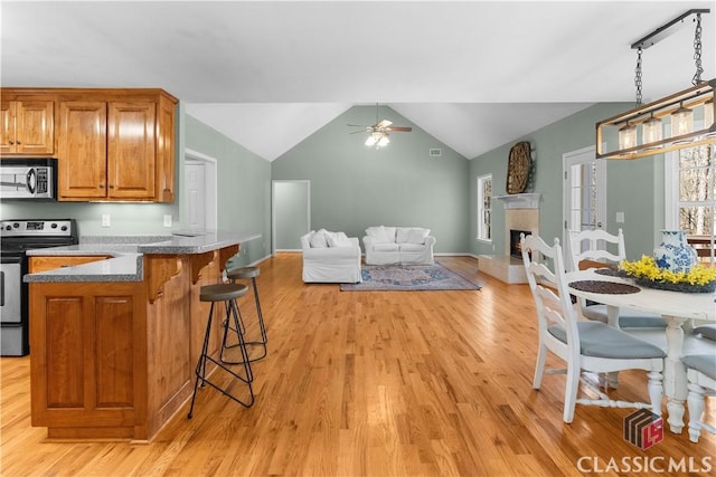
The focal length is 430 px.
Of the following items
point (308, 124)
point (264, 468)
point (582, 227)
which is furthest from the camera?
point (308, 124)

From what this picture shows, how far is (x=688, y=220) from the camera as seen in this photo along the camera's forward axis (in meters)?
4.46

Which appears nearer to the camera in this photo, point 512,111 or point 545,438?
point 545,438

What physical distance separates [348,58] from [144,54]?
1.54 m

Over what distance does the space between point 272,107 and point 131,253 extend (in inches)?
173

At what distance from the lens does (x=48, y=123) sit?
3.89 meters

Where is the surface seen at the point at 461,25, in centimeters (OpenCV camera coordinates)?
(67, -139, 280)

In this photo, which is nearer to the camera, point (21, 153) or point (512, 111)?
point (21, 153)

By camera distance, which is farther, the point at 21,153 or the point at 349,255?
the point at 349,255

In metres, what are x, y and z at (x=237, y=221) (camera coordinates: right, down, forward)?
(-2.23, -0.31, 8.00)

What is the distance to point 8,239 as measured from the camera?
3.90 meters

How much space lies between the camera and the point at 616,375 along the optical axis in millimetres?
2832

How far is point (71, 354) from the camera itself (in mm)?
2180

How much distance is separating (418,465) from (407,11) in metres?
2.52

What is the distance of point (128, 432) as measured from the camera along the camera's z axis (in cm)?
221

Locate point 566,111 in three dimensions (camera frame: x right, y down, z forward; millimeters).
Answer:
(3004, -1836, 6195)

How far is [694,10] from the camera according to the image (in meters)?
2.63

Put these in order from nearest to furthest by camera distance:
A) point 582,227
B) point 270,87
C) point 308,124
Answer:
1. point 270,87
2. point 582,227
3. point 308,124

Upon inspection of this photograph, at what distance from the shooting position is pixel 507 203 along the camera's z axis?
347 inches

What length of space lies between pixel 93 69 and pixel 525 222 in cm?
701

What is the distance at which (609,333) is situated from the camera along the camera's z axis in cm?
246

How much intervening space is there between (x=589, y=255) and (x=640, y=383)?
0.95 metres

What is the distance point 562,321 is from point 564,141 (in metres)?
4.88
